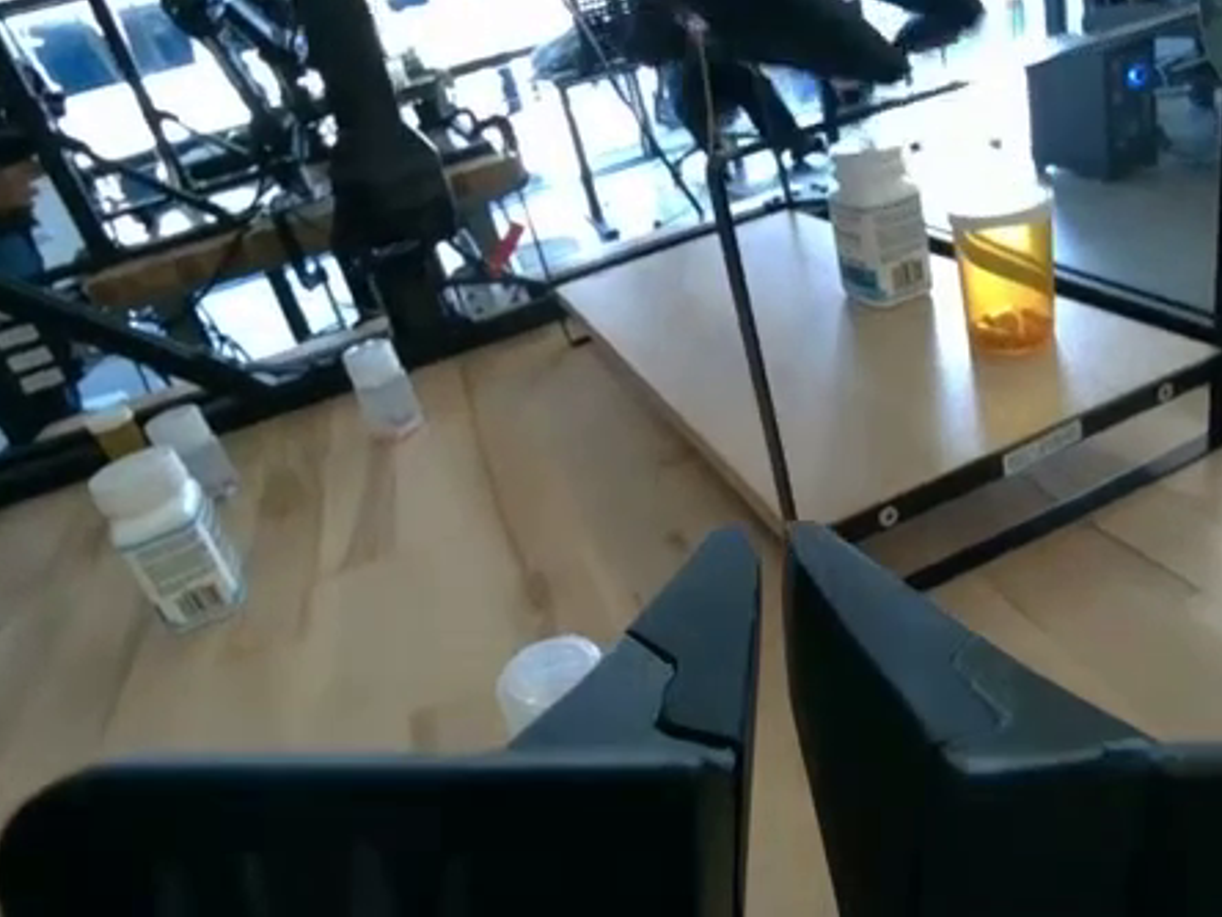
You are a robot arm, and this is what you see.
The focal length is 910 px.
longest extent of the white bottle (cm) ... 8.1
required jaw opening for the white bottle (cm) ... 4.3
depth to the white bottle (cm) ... 44.5
